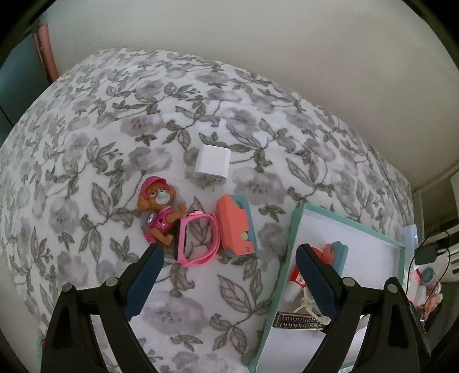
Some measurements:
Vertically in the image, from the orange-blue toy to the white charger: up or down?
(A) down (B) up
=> (B) up
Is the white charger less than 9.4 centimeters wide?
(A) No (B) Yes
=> (B) Yes
